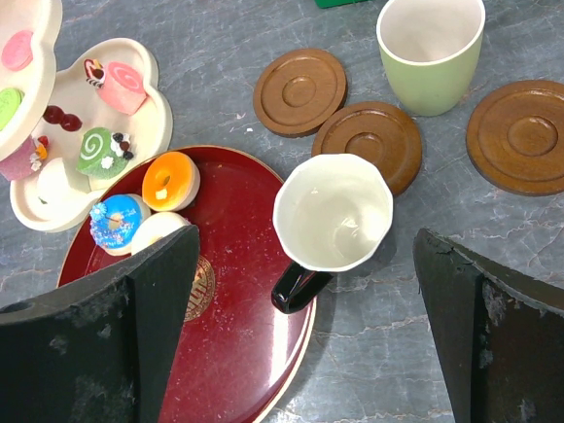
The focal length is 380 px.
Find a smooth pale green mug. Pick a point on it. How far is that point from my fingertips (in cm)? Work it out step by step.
Where the fingertips would meet: pixel (304, 236), depth ≈ 14.9 cm
Smooth pale green mug: pixel (431, 23), depth ≈ 33.8 cm
Forward = object depth − fingertip depth = 33.8 − 14.9 = 18.9 cm
Right of the fingertips ≈ 11.1 cm
Down from the fingertips ≈ -16.7 cm
Total distance = √(forward² + right² + down²) = √(18.9² + 11.1² + (-16.7)²) = 27.6 cm
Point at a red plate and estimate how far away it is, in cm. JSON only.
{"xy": [240, 349], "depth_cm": 35.7}
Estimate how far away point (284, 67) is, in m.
0.443
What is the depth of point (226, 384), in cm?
35.1
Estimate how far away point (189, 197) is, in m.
0.405
